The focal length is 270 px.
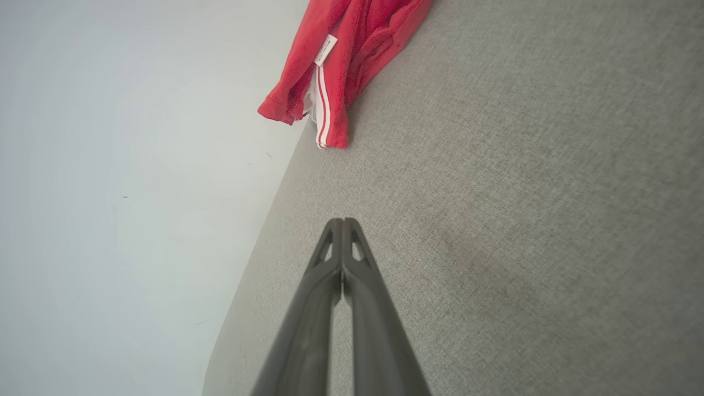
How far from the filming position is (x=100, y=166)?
470mm

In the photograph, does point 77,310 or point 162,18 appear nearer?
point 162,18

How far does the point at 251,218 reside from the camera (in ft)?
2.041

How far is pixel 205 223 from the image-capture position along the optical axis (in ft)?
1.939

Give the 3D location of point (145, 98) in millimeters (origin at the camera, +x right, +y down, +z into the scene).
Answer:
(-342, -165, 439)

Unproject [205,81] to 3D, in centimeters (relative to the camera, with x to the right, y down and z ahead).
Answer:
(-24.7, -19.7, 45.5)

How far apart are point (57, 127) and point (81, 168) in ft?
0.250

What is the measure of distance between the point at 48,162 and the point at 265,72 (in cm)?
40.7

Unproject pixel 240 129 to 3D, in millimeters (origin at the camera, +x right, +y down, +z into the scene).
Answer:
(-211, -129, 514)

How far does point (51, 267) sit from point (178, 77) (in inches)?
19.67

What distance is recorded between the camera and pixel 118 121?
0.444m

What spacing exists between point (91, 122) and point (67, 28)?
0.141 metres

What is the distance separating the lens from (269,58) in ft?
1.530

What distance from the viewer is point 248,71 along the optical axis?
0.467 metres

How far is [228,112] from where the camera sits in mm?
491

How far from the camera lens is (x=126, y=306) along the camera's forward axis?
25.08 inches

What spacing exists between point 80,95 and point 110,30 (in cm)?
11.6

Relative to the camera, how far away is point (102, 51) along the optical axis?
0.389m

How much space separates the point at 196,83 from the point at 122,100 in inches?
4.75

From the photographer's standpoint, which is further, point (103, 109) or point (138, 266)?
point (138, 266)

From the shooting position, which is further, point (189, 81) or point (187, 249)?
point (187, 249)
